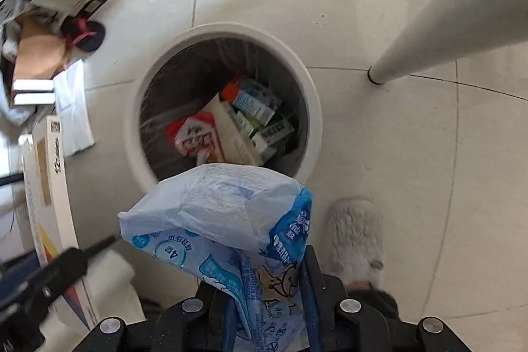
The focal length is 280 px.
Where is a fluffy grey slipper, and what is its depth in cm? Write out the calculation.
Location: (355, 225)
Endpoints: (352, 283), (359, 198)
Span in the image = √((359 - 352)² + (283 - 198)²) = 85 px
Actual span ≈ 16.2 cm
Distance = focal length · actual span / span in the image = 280 · 16.2 / 85 = 53.4 cm
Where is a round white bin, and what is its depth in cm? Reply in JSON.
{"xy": [192, 69], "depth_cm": 35.2}
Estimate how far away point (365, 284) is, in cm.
47.8
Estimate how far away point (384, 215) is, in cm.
53.6
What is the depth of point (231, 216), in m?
0.091
